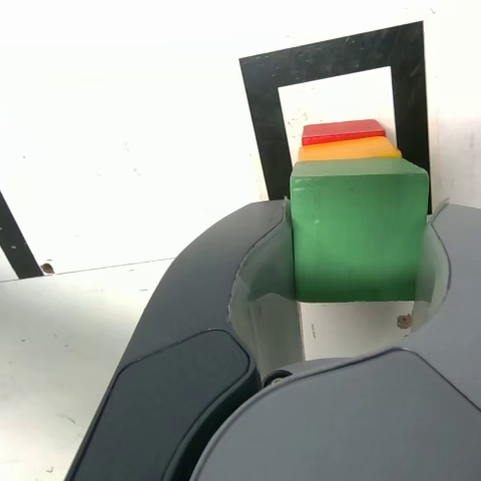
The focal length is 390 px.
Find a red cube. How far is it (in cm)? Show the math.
Location: (342, 130)
Edges: (301, 135), (381, 125)
Size in pixels = √((381 - 301)² + (135 - 125)²) = 81 px
Actual size ≈ 4.2 cm
Distance from the camera = focal length × actual size / size in pixels = 390 × 4.2 / 81 = 20.2 cm
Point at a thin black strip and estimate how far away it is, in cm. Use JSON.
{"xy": [0, 215], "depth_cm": 25.7}
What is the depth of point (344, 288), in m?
0.112
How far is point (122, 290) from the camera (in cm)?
27.5
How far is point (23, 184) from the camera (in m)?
0.247
